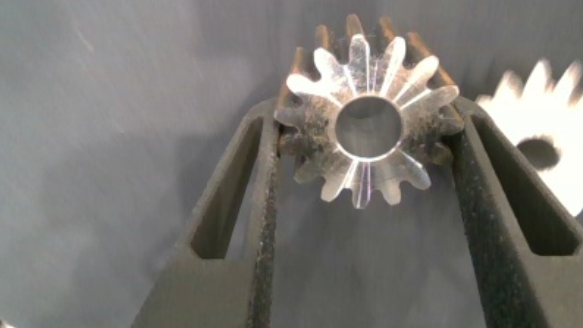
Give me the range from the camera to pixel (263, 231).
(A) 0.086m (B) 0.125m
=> A
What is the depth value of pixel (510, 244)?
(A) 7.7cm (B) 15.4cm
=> A
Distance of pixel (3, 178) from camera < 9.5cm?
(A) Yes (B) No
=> B
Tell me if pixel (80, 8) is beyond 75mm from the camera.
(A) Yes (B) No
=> A
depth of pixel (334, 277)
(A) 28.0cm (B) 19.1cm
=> B
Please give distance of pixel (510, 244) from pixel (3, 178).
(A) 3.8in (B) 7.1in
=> B
